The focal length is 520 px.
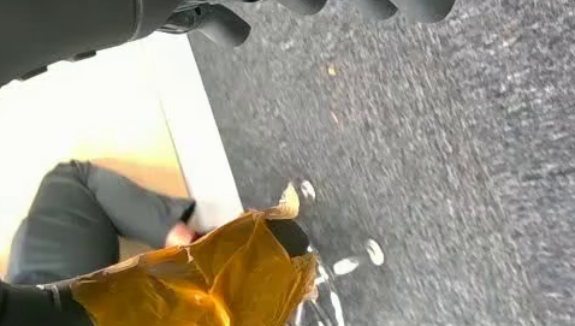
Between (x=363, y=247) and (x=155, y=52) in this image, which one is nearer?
(x=363, y=247)

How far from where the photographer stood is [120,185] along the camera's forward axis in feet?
3.723

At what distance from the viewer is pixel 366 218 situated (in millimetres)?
829

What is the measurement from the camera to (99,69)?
3.973ft

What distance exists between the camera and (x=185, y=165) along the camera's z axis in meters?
1.281

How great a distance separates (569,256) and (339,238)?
0.408 m

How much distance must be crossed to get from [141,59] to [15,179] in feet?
1.288

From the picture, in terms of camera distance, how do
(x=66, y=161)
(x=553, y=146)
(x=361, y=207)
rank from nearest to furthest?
(x=553, y=146)
(x=361, y=207)
(x=66, y=161)

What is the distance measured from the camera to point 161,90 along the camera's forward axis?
1.275 meters

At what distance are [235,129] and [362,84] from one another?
1.380 feet

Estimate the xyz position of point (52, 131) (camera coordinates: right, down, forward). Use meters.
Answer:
(-0.515, -0.069, 1.151)

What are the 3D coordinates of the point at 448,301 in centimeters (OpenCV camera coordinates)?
(22.5, 19.3, 73.1)

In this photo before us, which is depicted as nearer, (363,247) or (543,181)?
(543,181)

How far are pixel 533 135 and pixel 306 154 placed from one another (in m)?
0.434

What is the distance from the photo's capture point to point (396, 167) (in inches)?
29.13

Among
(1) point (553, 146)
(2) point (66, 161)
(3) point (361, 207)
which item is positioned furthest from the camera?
(2) point (66, 161)

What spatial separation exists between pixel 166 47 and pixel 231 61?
25.9cm

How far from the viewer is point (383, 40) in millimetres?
689

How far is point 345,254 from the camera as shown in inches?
35.48

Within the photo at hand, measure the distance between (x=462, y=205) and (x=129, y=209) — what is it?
28.46 inches

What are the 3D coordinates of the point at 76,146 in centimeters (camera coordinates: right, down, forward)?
(-47.1, -3.8, 117.3)

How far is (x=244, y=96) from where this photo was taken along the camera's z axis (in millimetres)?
1036

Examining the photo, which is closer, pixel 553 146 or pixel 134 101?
pixel 553 146
